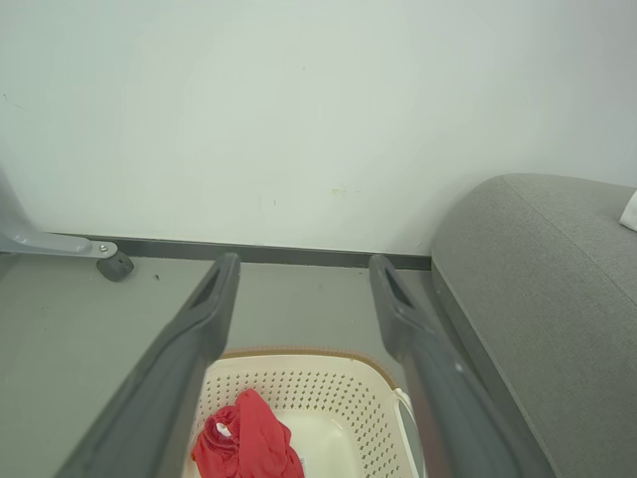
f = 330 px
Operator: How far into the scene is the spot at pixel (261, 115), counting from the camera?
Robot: The distance from the camera to the spot at pixel (261, 115) is 21.7 inches.
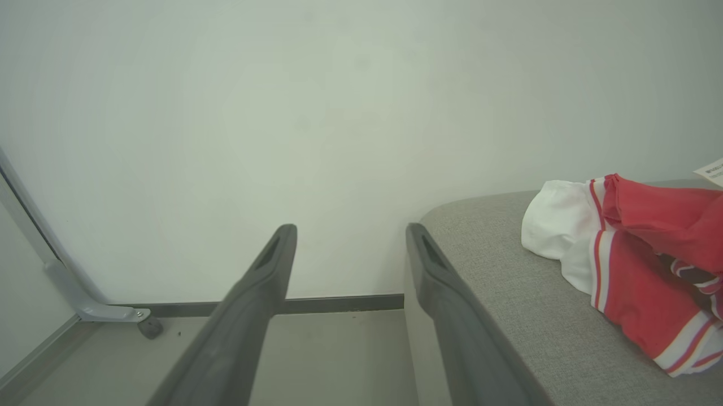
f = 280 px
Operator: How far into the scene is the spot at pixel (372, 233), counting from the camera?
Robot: The distance from the camera to the spot at pixel (372, 233) is 23.7 inches.
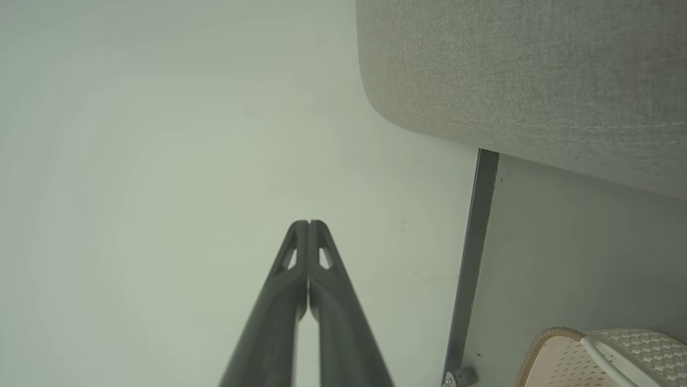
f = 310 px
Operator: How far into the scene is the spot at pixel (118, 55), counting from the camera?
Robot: The distance from the camera to the spot at pixel (118, 55) is 19.3 inches.
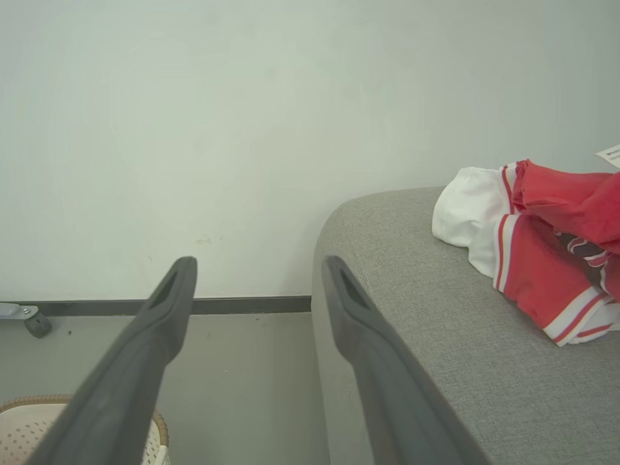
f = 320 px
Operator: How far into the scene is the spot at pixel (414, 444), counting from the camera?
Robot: The distance from the camera to the spot at pixel (414, 444) is 2.2 inches.
